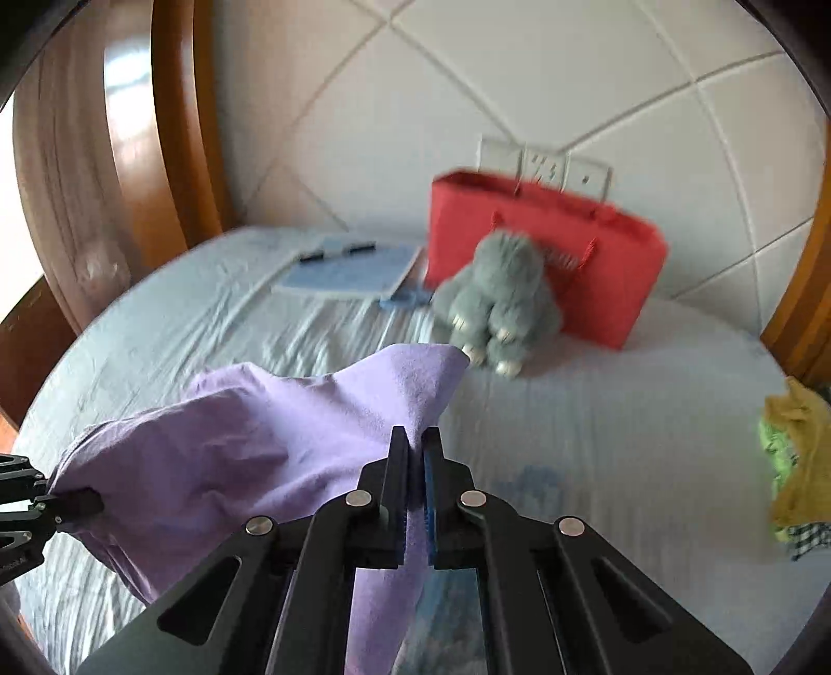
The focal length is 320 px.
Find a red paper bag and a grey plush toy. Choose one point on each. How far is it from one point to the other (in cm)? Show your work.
Red paper bag: at (598, 270), depth: about 29.3 cm
Grey plush toy: at (499, 307), depth: about 30.4 cm
Gap across the image: about 12.0 cm
Depth gap = 30.4 - 29.3 = 1.1 cm
Straight-line distance = sqrt(gap across the image^2 + depth gap^2) = sqrt(12.0^2 + 1.1^2) = 12.1 cm
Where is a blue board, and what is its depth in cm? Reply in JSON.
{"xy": [353, 270], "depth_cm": 45.4}
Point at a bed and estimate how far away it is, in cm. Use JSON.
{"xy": [598, 416], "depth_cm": 27.9}
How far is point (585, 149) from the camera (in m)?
0.437
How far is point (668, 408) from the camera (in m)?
0.279
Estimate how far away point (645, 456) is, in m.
0.242
